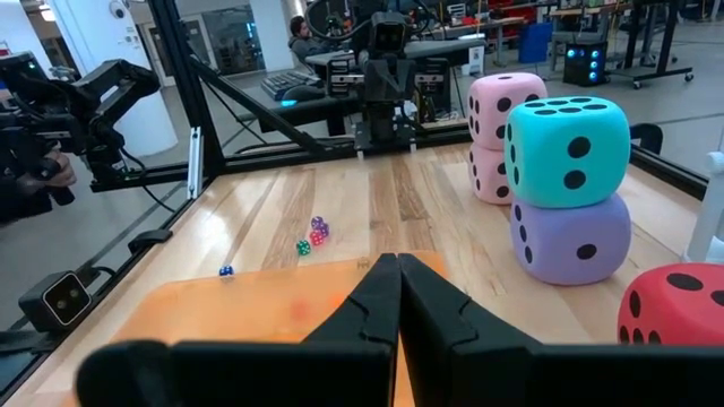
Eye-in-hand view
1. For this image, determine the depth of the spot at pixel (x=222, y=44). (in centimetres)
492.7
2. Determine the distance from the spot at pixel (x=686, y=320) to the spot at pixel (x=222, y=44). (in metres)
5.621
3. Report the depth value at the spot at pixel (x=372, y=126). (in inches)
29.4
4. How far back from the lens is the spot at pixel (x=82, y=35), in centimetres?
320.6
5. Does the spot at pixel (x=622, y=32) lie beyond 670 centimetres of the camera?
no
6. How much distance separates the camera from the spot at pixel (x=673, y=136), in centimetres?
279.1
